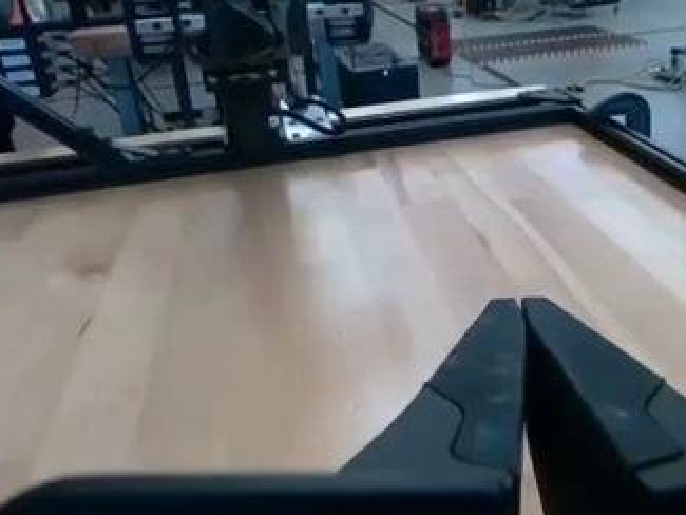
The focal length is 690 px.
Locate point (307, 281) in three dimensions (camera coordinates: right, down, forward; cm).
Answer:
(-2.4, 1.7, 50.6)

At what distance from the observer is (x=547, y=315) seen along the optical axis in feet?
0.313

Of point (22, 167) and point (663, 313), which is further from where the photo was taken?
point (22, 167)

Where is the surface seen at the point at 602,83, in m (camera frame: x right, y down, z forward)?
(1.592, -1.068, 3.986)

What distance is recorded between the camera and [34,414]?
411mm

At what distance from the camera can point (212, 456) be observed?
0.357 meters

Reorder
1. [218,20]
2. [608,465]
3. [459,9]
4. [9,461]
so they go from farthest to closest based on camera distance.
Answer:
[459,9]
[218,20]
[9,461]
[608,465]

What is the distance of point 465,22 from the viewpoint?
5.402 m

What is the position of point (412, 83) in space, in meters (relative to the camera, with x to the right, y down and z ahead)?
(0.257, -0.632, 2.458)

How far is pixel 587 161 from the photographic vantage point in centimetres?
65.2

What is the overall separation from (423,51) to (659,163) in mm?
4395

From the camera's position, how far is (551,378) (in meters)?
0.080

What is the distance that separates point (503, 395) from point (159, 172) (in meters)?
0.713

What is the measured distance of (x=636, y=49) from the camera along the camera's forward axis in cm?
453.3

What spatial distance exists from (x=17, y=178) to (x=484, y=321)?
2.443ft

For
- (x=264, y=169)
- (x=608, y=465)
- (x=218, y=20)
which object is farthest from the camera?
(x=264, y=169)

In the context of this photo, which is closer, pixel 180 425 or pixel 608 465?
pixel 608 465

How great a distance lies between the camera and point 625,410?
6.6 centimetres

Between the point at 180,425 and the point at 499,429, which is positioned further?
the point at 180,425

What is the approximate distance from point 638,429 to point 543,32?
18.138ft

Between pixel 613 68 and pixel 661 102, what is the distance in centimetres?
68.9

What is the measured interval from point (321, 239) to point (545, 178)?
222 mm

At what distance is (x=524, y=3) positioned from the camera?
17.857 ft
